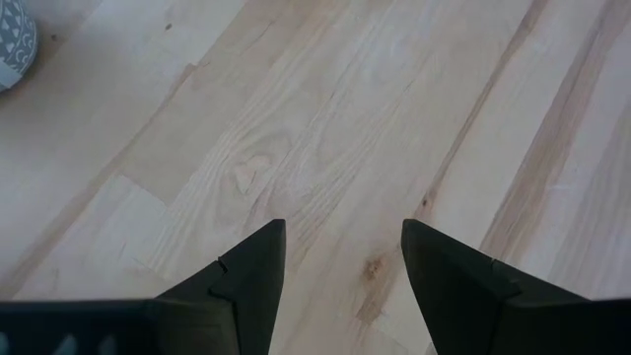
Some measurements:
Query: Quick check: how far is pixel <379, 193> from pixel <248, 80>?
Options: 0.188 m | 0.078 m | 0.050 m | 0.121 m
Result: 0.121 m
Query: Estimate the true distance between pixel <236, 300> and pixel <164, 200>.
Options: 0.170 m | 0.333 m
Result: 0.170 m
Query: How far does pixel <253, 27> sit from pixel <94, 253>?
Options: 0.095 m | 0.375 m | 0.048 m | 0.189 m
Result: 0.189 m
Query: Tell which is farther away: pixel <236, 300> or pixel <248, 80>.
Options: pixel <236, 300> | pixel <248, 80>
Result: pixel <248, 80>
Query: Please report the distance between the lens and pixel <164, 200>.
Options: 0.208 m | 0.118 m
Result: 0.208 m
Query: At what distance from the camera does pixel <379, 193> appear?
Options: 0.210 m | 0.141 m
Result: 0.210 m
